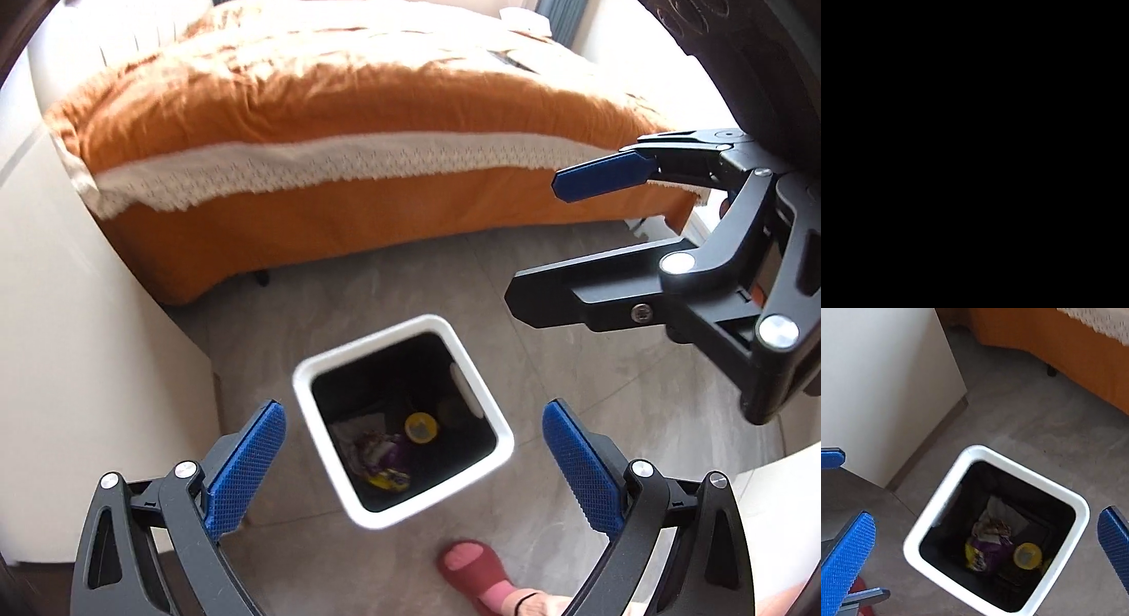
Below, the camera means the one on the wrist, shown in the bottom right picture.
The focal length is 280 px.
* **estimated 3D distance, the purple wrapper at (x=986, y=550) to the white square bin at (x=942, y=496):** 20.9 centimeters
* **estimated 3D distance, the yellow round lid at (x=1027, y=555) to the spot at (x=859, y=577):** 47.3 centimeters
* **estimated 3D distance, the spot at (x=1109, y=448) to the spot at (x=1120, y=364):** 28.3 centimeters
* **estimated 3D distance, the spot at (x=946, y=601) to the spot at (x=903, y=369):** 54.2 centimeters
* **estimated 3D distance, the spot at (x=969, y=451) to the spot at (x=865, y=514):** 31.1 centimeters
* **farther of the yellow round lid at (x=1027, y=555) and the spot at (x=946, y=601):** the spot at (x=946, y=601)
